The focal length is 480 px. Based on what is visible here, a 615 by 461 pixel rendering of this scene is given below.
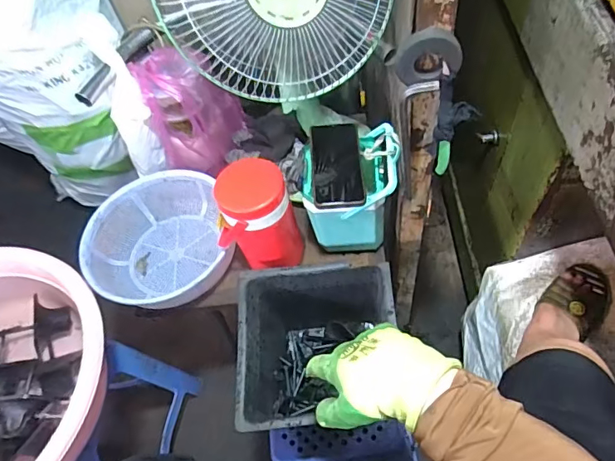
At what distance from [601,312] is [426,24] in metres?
0.606

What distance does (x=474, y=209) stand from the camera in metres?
1.108

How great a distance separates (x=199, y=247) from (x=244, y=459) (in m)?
0.557

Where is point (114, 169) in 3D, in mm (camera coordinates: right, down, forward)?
(-516, -164, 1331)

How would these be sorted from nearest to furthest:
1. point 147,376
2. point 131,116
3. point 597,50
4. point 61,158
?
point 597,50 → point 131,116 → point 147,376 → point 61,158

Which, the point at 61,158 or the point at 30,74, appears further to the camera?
the point at 61,158

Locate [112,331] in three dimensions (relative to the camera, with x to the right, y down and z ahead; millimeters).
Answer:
(-488, 254, 1250)

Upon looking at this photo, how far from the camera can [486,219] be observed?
1034 millimetres

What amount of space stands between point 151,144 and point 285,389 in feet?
1.730

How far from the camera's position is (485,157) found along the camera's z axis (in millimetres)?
992

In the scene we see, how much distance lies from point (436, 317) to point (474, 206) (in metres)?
0.322

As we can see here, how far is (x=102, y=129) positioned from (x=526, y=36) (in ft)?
3.181

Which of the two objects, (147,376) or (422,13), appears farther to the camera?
(147,376)

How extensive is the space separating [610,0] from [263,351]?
2.252ft

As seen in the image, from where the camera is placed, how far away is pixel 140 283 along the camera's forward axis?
0.893m

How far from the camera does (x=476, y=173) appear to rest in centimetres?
105.3

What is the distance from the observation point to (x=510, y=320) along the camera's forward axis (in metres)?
0.855

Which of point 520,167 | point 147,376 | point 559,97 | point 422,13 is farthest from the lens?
point 147,376

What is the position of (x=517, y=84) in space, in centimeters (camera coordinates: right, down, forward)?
(36.0, -25.1, 78.9)

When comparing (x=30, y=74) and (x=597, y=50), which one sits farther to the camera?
(x=30, y=74)

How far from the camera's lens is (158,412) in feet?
4.040

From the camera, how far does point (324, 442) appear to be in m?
0.834

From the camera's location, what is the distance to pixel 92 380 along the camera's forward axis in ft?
2.169
